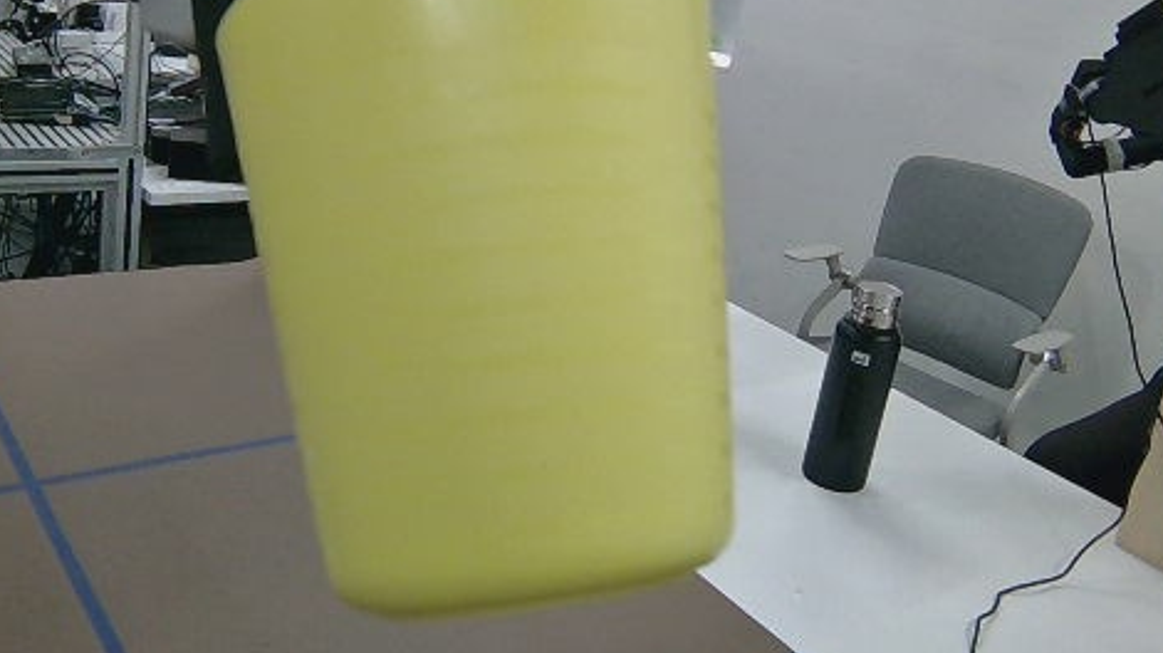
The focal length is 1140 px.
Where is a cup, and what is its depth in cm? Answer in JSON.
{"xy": [476, 100], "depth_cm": 14.5}
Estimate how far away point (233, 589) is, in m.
0.76
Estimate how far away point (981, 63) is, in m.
2.78
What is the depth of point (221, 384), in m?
1.03
